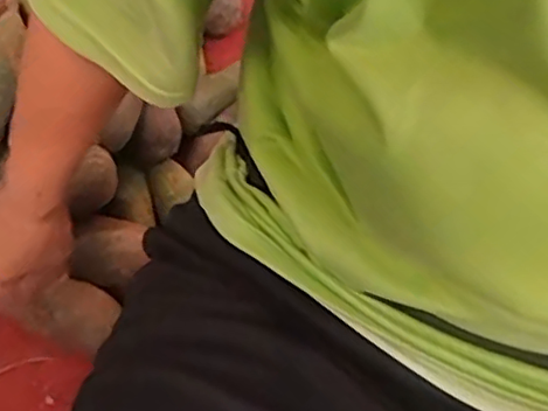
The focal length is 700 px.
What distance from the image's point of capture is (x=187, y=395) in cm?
31.9

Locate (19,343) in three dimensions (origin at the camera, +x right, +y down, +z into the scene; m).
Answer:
(-0.256, 0.138, 0.678)

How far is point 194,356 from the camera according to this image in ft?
1.10

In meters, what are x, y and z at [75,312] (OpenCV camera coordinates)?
(-0.187, 0.099, 0.638)

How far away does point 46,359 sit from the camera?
672 millimetres

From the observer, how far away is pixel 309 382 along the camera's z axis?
33.8 cm

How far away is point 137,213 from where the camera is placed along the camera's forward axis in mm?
743

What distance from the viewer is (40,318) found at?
2.082 feet

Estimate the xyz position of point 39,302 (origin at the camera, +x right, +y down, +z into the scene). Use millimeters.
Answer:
(-224, 93, 645)

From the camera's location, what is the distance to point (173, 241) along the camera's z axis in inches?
15.15

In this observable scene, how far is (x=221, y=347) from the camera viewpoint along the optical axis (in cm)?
33.9

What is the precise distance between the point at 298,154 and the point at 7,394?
47.1 cm

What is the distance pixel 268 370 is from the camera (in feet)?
1.10
